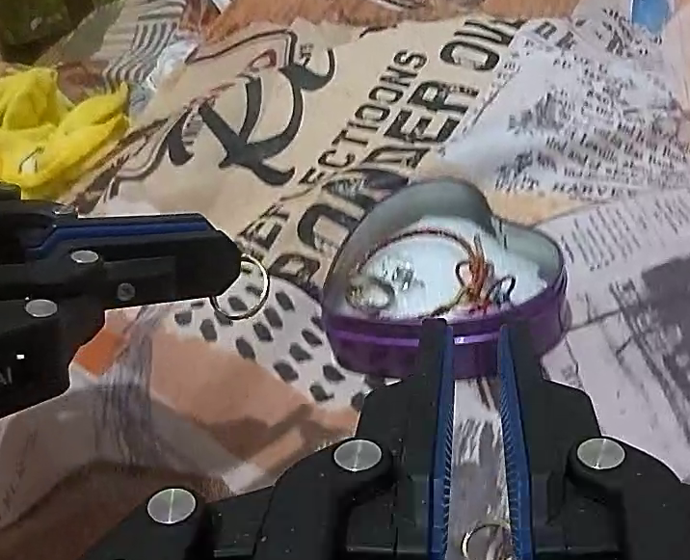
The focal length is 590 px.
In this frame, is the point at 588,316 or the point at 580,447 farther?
the point at 588,316

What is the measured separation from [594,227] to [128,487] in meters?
0.24

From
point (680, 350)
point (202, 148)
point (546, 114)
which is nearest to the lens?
point (680, 350)

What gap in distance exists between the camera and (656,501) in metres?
0.07

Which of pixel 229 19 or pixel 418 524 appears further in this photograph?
pixel 229 19

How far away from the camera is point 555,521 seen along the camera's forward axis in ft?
0.23

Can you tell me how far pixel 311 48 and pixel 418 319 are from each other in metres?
0.39

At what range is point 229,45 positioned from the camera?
0.61 meters

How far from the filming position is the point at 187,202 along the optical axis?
323 mm

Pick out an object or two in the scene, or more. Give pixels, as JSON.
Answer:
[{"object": "purple heart-shaped tin", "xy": [533, 318]}, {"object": "gold hoop earring", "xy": [244, 291]}]

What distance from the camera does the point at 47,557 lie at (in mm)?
183

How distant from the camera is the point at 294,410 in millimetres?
243

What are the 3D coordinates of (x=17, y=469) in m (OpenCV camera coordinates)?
(-0.134, 0.079, 0.206)

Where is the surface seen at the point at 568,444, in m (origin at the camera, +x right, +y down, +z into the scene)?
(0.031, 0.025, 0.081)

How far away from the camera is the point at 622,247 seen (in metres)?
0.27

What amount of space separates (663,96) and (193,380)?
34.3 centimetres

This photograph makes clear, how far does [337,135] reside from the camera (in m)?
0.37

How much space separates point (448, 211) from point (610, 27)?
0.33 meters
